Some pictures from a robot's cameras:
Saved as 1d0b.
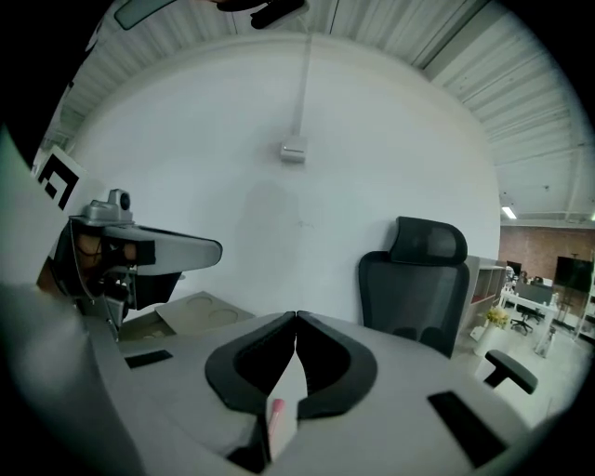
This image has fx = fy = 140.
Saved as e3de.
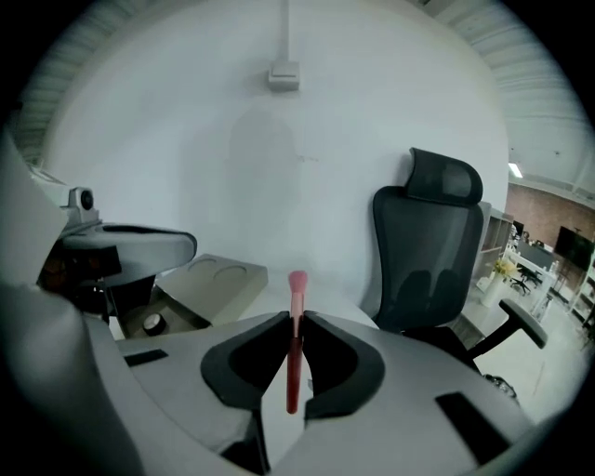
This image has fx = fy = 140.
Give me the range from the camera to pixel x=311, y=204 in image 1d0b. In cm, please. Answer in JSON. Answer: {"value_cm": 48.6}
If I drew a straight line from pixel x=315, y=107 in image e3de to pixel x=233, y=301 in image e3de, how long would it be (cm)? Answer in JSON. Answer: {"value_cm": 55.2}
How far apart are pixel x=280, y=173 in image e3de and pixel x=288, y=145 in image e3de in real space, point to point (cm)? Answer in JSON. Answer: {"value_cm": 8.8}
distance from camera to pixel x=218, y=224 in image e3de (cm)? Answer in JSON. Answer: {"value_cm": 43.0}
